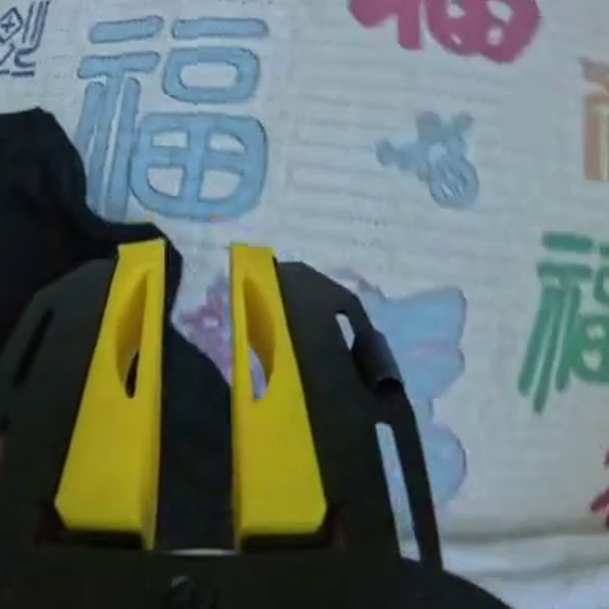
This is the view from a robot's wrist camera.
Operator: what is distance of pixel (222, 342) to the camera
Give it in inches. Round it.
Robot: That's 10 inches.
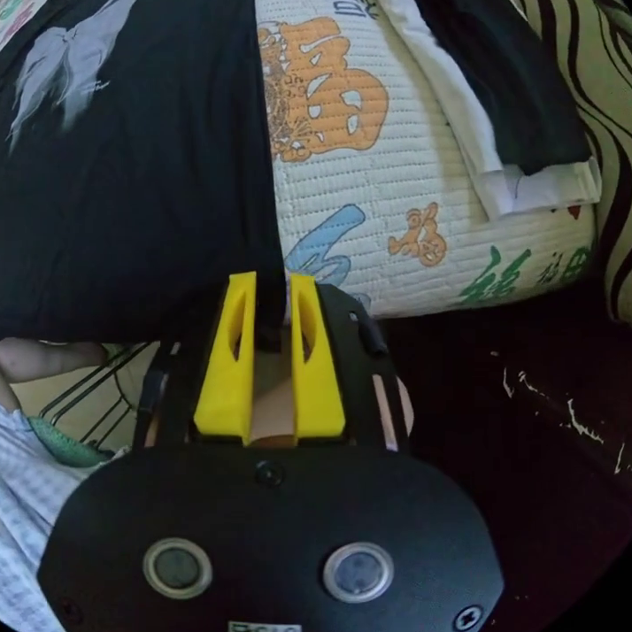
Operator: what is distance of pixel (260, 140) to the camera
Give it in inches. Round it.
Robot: That's 6 inches.
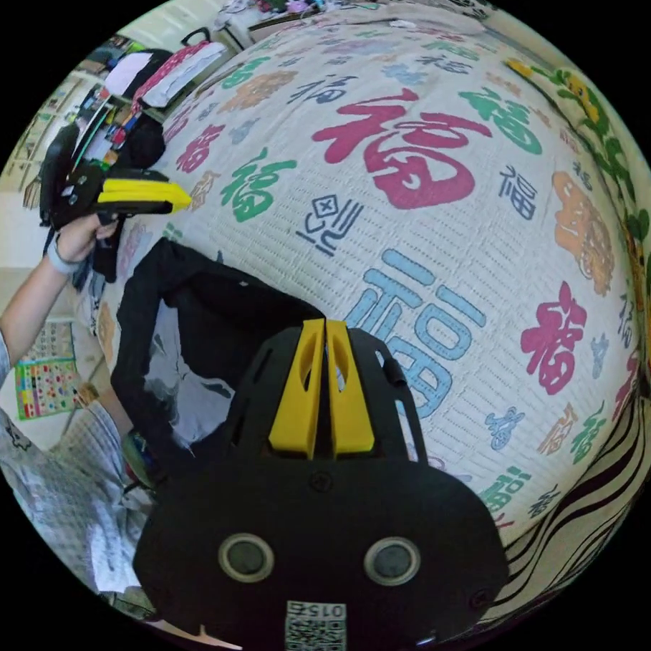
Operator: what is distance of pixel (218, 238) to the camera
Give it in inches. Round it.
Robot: That's 9 inches.
